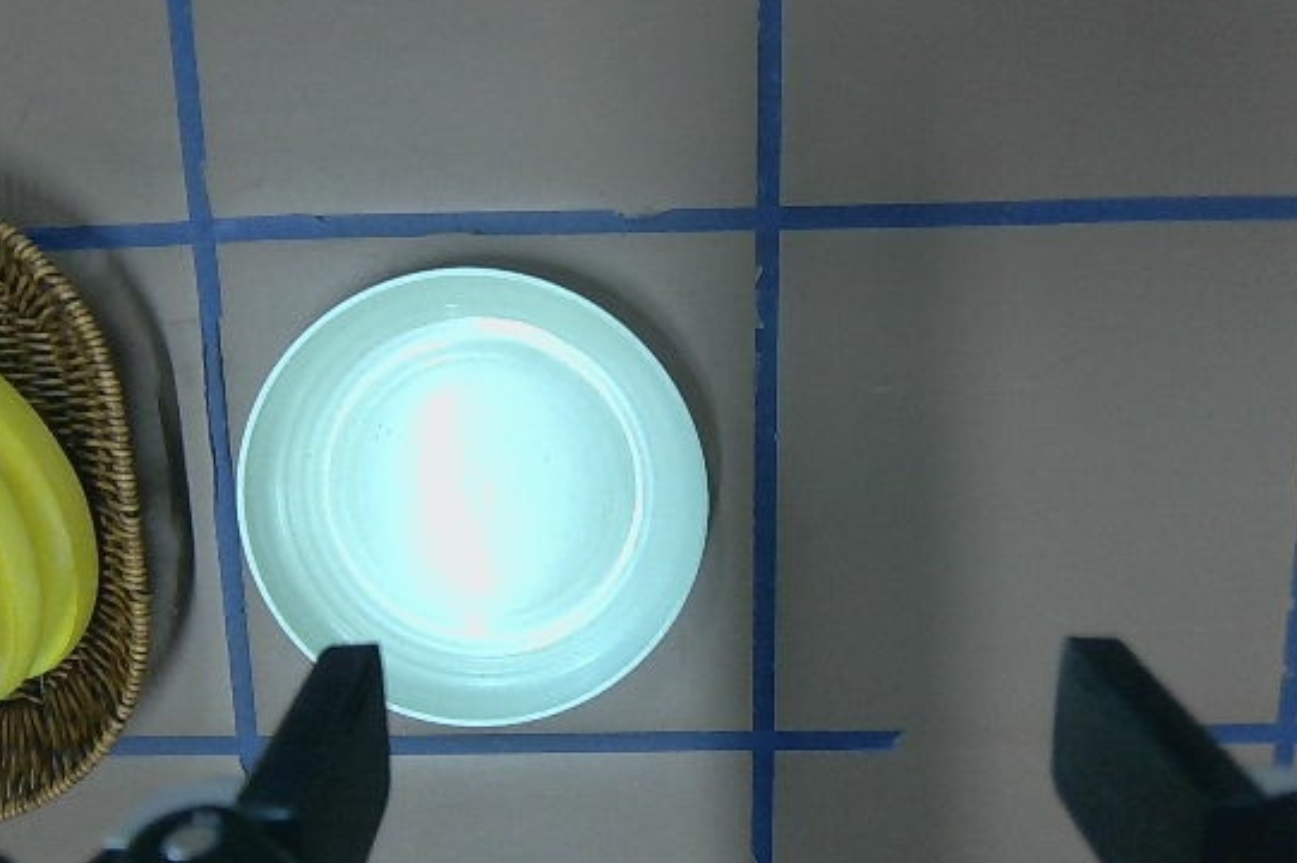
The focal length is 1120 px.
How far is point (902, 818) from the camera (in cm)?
52.3
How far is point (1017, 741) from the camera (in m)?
0.514
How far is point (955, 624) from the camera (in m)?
0.503
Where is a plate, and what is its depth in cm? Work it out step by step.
Location: (471, 487)
Opposite edges: (274, 372), (675, 617)
Apparent size = √((675 − 274)² + (617 − 372)²) = 470 px
True size ≈ 19.7 cm
Distance = focal length × true size ÷ apparent size = 1120 × 19.7 ÷ 470 = 46.9 cm
